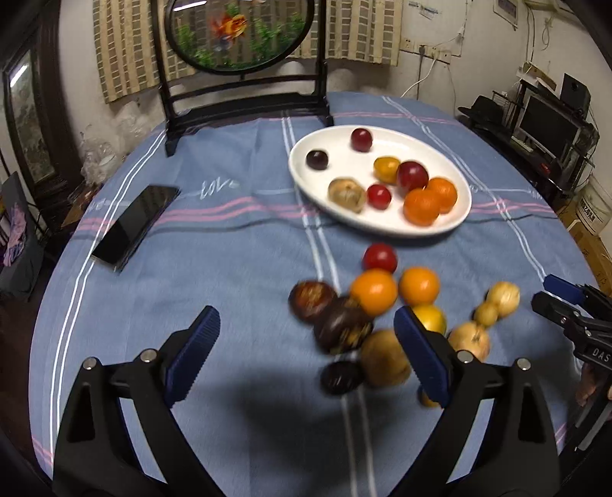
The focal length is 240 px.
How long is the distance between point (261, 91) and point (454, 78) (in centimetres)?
109.2

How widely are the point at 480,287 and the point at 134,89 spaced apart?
1.33 meters

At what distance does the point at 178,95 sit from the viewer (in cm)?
37.0

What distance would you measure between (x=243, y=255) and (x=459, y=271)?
0.752 feet

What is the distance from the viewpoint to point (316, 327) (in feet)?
0.51

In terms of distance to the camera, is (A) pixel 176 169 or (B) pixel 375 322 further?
(A) pixel 176 169

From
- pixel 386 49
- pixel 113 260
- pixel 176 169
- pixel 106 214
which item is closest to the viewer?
pixel 113 260

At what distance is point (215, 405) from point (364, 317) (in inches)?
5.19

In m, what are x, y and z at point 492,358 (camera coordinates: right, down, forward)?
(0.175, 0.109, 0.147)

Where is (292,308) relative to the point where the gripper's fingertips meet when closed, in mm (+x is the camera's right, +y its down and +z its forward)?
(-10, 18, 51)

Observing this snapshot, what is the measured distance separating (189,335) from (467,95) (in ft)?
5.42

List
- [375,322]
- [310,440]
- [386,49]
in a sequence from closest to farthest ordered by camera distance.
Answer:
[310,440] → [375,322] → [386,49]

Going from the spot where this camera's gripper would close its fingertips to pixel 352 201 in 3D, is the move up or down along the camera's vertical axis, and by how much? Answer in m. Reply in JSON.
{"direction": "up", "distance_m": 0.078}

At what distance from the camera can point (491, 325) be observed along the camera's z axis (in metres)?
0.15

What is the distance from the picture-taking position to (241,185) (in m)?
0.29

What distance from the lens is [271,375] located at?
0.513 feet

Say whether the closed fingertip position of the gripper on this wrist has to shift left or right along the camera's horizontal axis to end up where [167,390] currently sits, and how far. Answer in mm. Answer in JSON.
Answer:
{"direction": "left", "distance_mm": 45}

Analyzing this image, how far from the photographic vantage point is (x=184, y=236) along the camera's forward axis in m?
0.25

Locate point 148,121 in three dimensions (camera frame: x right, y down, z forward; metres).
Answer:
(-0.823, -0.634, 0.907)

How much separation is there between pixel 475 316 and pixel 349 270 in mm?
134

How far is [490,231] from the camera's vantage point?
0.25 meters

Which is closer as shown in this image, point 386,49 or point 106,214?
point 106,214

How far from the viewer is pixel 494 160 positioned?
380 mm

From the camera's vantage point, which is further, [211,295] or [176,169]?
[176,169]

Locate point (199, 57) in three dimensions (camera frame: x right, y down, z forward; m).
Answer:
(-0.212, -0.370, 0.324)

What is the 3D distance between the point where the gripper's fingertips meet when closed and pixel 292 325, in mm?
64

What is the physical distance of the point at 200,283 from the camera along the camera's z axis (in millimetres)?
207
